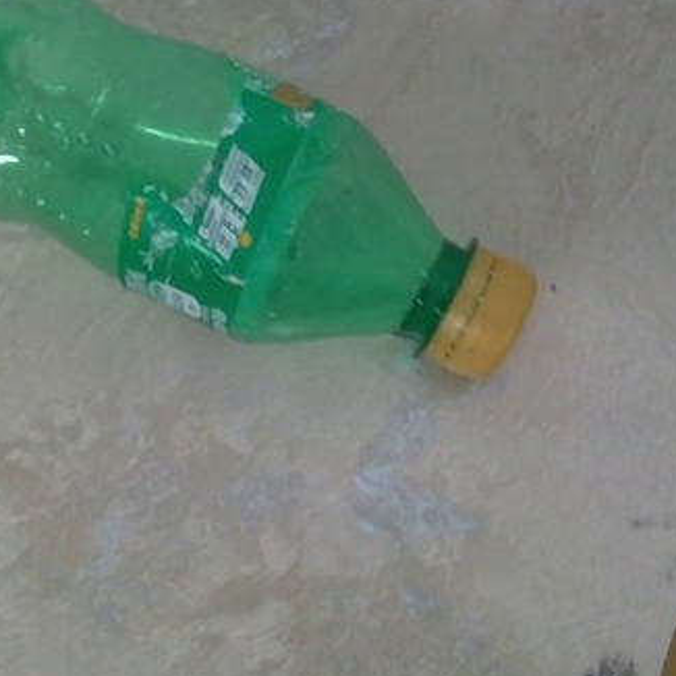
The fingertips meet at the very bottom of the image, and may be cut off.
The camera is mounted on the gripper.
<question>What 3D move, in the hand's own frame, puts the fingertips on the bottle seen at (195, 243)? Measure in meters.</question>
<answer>left 0.014 meters, up 0.013 meters, forward 0.102 meters</answer>
